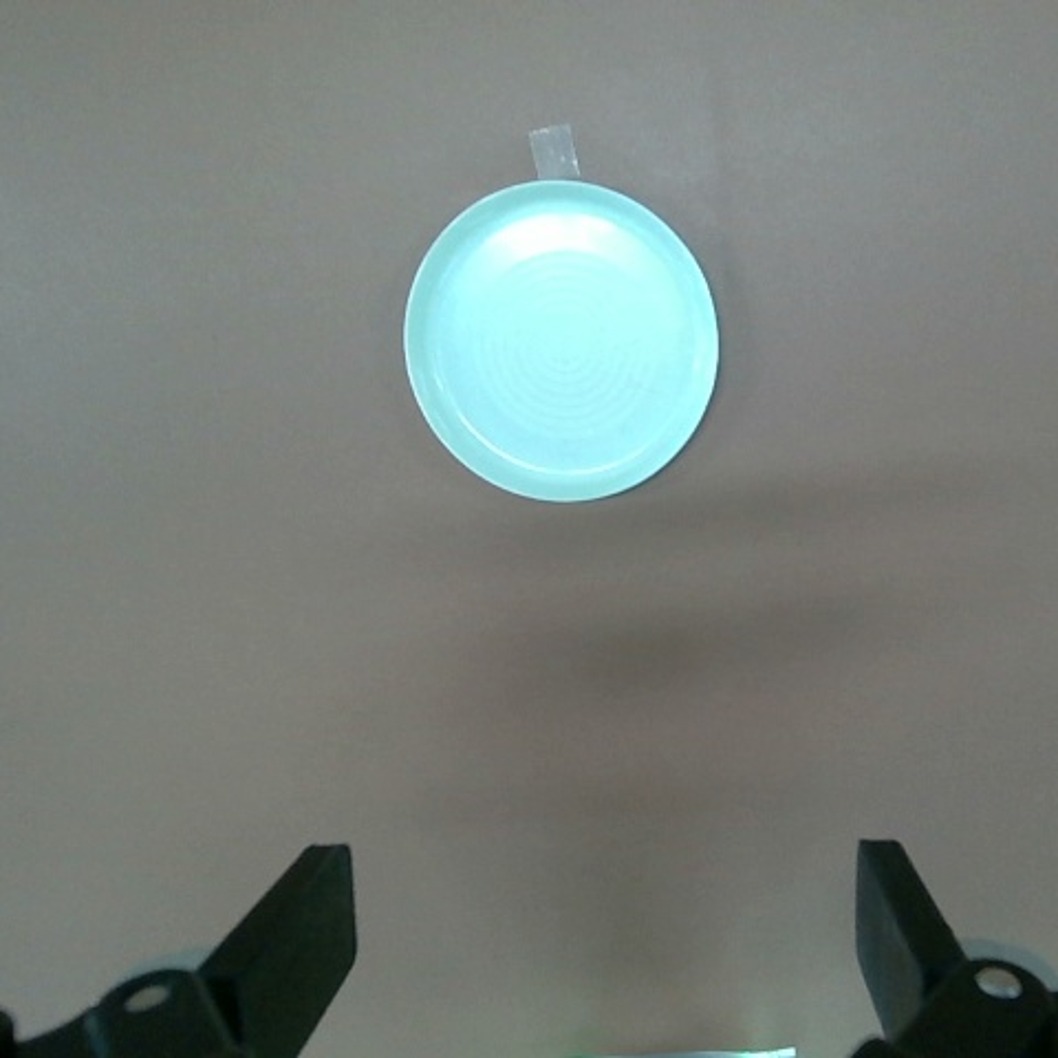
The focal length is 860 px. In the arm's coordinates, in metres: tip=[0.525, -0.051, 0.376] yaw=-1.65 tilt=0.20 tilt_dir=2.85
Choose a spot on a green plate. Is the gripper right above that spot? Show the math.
Green plate: at (565, 340)
Where the gripper would land: (666, 469)
Offset right in the image ~ -0.058 m
Offset up in the image ~ 0.079 m
Image right, in the arm's axes = (cos(yaw), sin(yaw)) = (cos(-1.65), sin(-1.65)) = (-0.079, -0.997)
Image up, in the arm's axes = (-sin(yaw), cos(yaw)) = (0.997, -0.079)
Move = offset right * image right + offset up * image up = -0.058 * (-0.079, -0.997) + 0.079 * (0.997, -0.079) = (0.083, 0.052) m
Target = tip + move = (0.525, -0.051) + (0.083, 0.052) = (0.608, 0.001) m
Length of the move = sqrt(0.083**2 + 0.052**2) = 0.098 m
Lined up (within 0.02 m)? 0.098 >= 0.02, so no
